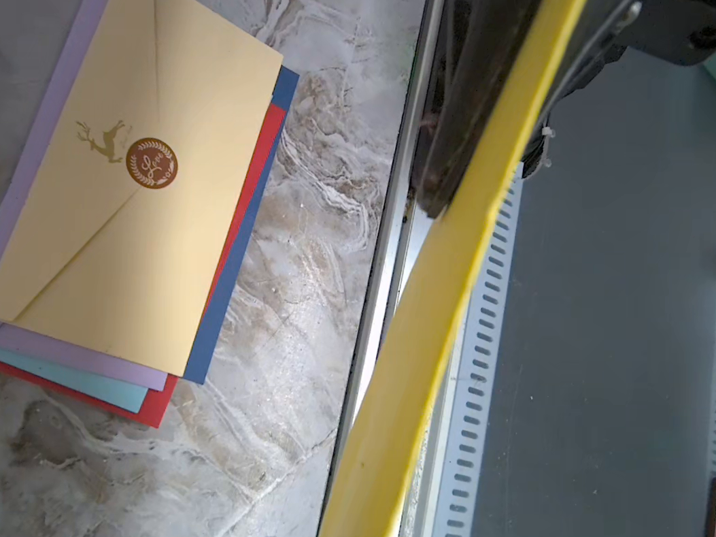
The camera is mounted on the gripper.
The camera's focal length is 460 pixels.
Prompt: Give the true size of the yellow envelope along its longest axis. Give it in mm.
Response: 223

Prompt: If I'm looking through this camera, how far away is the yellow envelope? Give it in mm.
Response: 270

